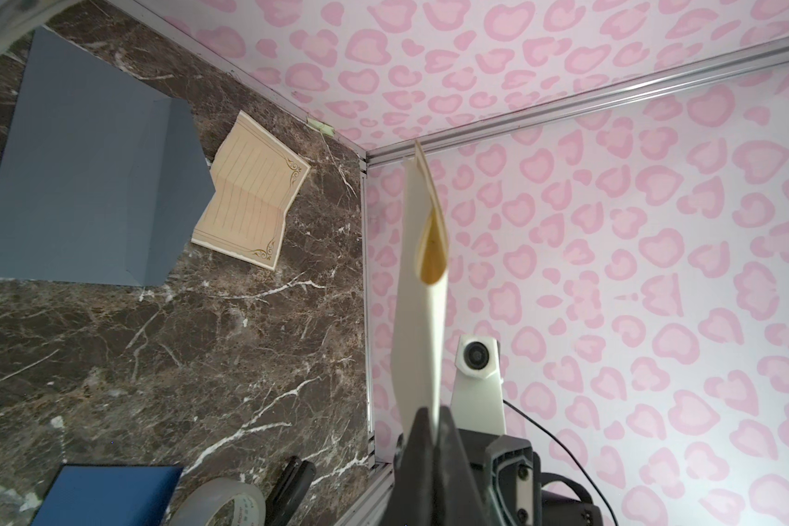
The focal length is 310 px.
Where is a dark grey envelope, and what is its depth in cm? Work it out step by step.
Pixel: (106, 183)
Endpoints: (78, 281), (133, 78)
Size in the image = sqrt((133 - 78)^2 + (281 - 78)^2) = 210 px
Physical size: about 21.7 cm
Distance from the camera = focal length * physical size / size in the image = 310 * 21.7 / 210 = 32.0 cm
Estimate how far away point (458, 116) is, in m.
0.683
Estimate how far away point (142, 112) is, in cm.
35.7
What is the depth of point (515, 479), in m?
0.195
